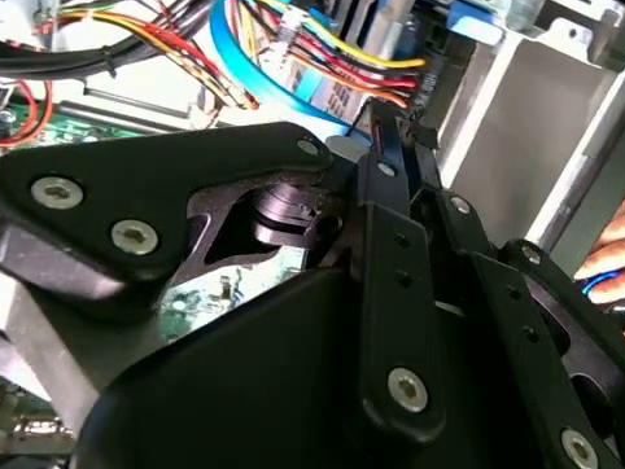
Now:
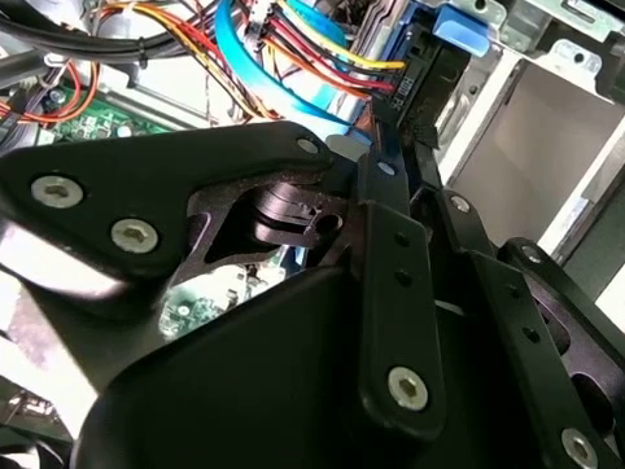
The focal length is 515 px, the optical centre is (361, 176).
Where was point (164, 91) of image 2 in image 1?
[127, 93]
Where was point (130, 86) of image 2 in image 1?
[85, 92]
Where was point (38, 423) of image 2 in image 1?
[45, 443]
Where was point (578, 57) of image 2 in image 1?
[572, 32]
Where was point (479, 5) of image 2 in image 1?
out of view
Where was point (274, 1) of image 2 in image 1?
[302, 19]
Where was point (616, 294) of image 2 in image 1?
hidden
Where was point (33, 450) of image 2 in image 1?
out of view
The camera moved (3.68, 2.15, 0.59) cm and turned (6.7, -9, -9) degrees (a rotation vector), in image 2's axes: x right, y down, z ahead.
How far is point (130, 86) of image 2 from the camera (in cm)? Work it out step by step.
Match in image 1: (85, 92)
Lens distortion: small
With the camera's turn undone = (85, 92) rotated by (-6.7, 9, 9) degrees = (195, 124)
Parallax in x = 195 - 130 = 65 px
Pixels from centre = 195 - 361 = -166 px
Depth = (focal length · move right - pixels from centre · move ahead) / parallax = (515 · 3.68 - (-166) · 0.59) / 65 = (1895.2 - (-97.94)) / 65 = 1993.14 / 65 = 30.7 cm
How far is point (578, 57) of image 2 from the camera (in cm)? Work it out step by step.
Match in image 1: (572, 32)
Lens distortion: small
With the camera's turn undone = (572, 32) rotated by (-6.7, 9, 9) degrees = (684, 129)
Parallax in x = 684 - 578 = 106 px
Pixels from centre = 684 - 361 = 323 px
Depth = (focal length · move right - pixels from centre · move ahead) / parallax = (515 · 3.68 - 323 · 0.59) / 106 = (1895.2 - 190.57) / 106 = 1704.63 / 106 = 16.1 cm
